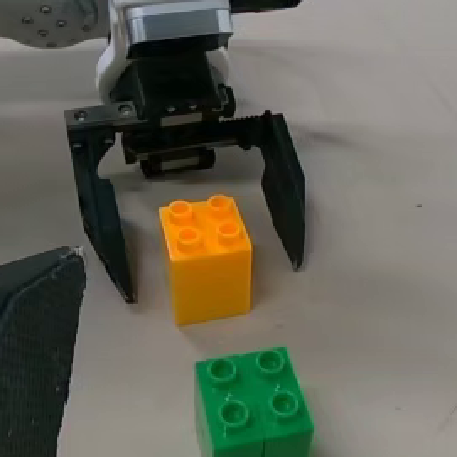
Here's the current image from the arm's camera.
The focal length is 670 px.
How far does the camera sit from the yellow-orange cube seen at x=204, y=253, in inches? approximately 10.1 in
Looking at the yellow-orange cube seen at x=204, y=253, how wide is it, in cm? approximately 3.3 cm
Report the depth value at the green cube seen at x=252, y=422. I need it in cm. approximately 20.6 cm
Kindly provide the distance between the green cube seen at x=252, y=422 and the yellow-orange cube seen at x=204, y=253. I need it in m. approximately 0.073 m
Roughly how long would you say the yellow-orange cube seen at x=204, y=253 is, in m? approximately 0.049 m
